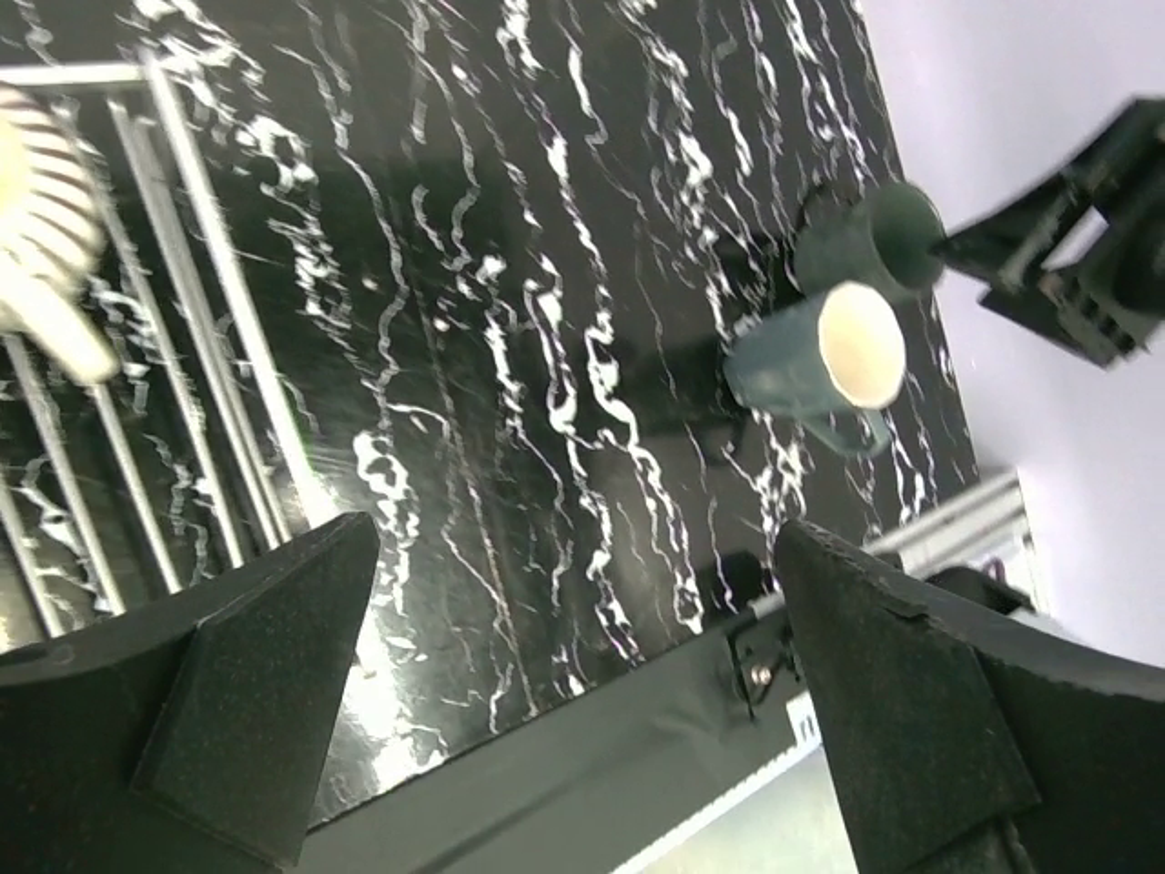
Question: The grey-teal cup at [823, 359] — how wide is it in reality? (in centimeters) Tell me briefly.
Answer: 10.6 centimetres or so.

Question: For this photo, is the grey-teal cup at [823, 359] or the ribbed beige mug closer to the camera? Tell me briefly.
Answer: It looks like the ribbed beige mug is nearer.

